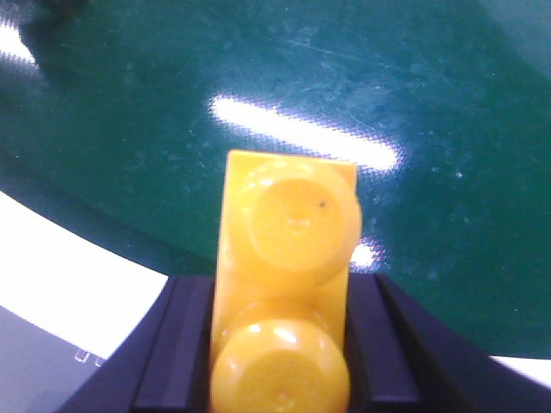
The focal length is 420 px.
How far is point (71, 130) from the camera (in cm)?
38.2
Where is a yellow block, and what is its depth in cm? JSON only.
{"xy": [291, 223], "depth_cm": 8.4}
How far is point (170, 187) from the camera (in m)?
0.361
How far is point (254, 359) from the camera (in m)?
0.082
